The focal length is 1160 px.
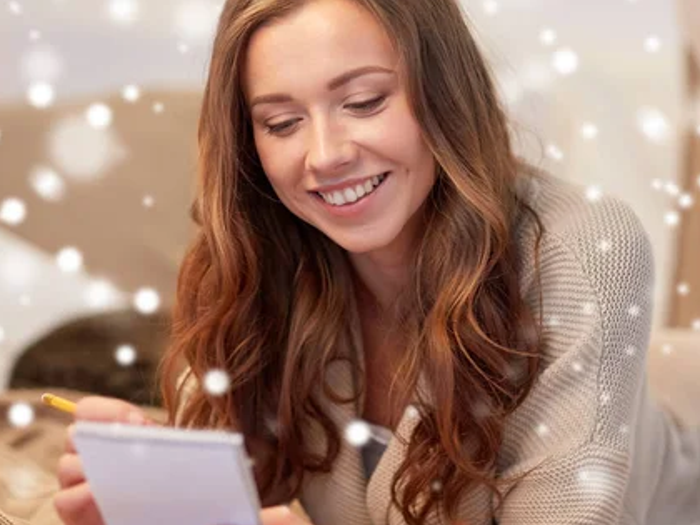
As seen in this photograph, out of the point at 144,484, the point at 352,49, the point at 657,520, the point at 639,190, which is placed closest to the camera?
the point at 144,484

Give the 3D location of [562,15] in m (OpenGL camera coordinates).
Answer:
(0.42, 0.49, -2.29)

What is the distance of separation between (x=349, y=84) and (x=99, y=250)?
1290mm

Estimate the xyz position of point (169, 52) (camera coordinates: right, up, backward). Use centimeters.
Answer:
(-37, 43, -240)

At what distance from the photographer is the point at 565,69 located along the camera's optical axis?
2.21m

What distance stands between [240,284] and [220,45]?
0.85 feet

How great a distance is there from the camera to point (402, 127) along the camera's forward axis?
1113mm

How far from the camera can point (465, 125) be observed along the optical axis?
45.4 inches

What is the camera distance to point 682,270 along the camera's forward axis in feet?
6.97

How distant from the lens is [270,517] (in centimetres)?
93

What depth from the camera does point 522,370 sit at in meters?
1.16

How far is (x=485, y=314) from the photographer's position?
115 cm

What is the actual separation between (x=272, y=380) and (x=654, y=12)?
1.34 m

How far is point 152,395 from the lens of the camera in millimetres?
1723

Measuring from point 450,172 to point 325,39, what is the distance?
0.18 meters

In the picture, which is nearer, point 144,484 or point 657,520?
point 144,484

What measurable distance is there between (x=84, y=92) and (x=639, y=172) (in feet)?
3.70

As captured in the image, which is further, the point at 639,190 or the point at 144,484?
the point at 639,190

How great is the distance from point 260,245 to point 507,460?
0.36 metres

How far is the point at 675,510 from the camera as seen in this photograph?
1.41 metres

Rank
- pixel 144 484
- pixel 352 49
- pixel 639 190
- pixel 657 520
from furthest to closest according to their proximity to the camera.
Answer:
pixel 639 190
pixel 657 520
pixel 352 49
pixel 144 484

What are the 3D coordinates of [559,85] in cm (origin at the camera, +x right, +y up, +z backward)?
(40, 33, -219)

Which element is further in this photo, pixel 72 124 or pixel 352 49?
pixel 72 124
